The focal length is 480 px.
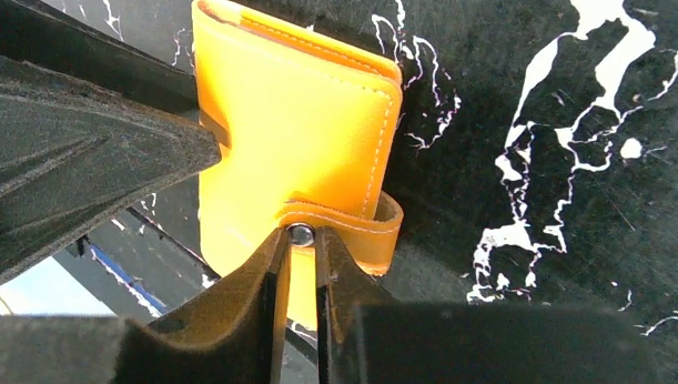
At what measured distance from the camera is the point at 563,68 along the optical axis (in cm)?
10.8

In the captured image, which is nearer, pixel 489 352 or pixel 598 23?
pixel 489 352

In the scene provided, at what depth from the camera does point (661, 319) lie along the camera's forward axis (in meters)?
0.12

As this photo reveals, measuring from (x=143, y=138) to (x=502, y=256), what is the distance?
10.6 centimetres

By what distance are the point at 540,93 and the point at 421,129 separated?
3.4 centimetres

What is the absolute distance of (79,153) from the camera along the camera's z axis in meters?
0.12

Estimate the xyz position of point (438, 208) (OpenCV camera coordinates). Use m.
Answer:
(0.030, 0.005, 0.145)

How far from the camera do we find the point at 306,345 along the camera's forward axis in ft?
0.75

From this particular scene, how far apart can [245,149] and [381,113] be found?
0.161 feet

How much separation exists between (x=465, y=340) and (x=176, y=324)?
52mm

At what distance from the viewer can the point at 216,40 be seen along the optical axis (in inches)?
5.49

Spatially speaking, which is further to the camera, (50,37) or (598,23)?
(50,37)

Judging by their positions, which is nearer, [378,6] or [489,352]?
[489,352]

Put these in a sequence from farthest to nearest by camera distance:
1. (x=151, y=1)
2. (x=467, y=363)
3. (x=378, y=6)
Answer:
1. (x=151, y=1)
2. (x=378, y=6)
3. (x=467, y=363)

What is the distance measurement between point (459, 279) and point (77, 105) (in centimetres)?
11.9

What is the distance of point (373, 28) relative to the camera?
0.427ft

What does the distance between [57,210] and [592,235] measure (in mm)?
142

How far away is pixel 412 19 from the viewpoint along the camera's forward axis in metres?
0.12

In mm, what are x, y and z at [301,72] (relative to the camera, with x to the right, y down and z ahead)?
(-10, -32, 129)

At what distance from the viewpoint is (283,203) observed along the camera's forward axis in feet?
0.50

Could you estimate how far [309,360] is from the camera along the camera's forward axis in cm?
23.3

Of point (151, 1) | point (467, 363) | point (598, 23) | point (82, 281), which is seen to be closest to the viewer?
point (467, 363)

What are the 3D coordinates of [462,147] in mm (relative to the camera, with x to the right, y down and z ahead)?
(33, -12, 131)
